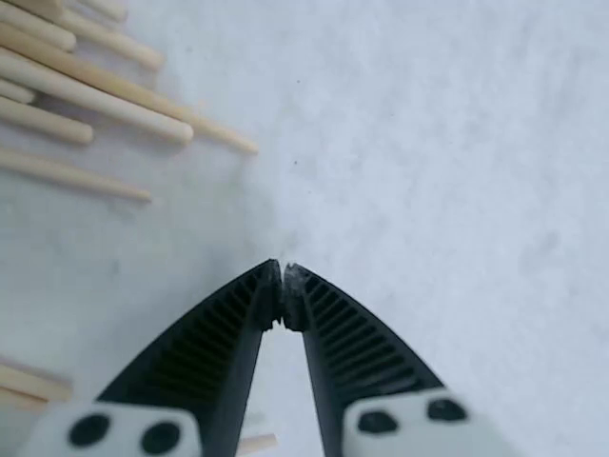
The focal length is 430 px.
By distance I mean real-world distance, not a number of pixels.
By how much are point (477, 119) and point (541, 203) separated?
0.043 metres

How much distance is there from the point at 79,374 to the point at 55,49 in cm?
10.3

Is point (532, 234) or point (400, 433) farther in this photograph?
point (532, 234)

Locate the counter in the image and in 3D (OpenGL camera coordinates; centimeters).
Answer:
(448, 144), at (5.1, 3.2, -16.2)

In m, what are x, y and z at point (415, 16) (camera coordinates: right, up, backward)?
(0.037, 0.078, -0.158)

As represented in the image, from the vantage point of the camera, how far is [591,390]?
18.0 centimetres

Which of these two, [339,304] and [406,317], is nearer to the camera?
[339,304]

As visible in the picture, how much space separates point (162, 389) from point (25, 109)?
10.1cm

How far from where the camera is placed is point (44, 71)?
0.133 m

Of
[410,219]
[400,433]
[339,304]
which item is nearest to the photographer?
[400,433]

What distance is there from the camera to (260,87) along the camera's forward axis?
0.149 meters

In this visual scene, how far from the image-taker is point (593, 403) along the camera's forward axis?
180 mm

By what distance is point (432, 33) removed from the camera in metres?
0.159

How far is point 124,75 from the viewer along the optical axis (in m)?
0.140

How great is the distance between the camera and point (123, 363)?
14.4cm

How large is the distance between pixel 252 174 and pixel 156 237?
39 mm

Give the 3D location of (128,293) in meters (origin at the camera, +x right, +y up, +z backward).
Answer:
(-0.061, -0.021, -0.143)

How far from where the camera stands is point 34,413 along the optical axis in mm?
138
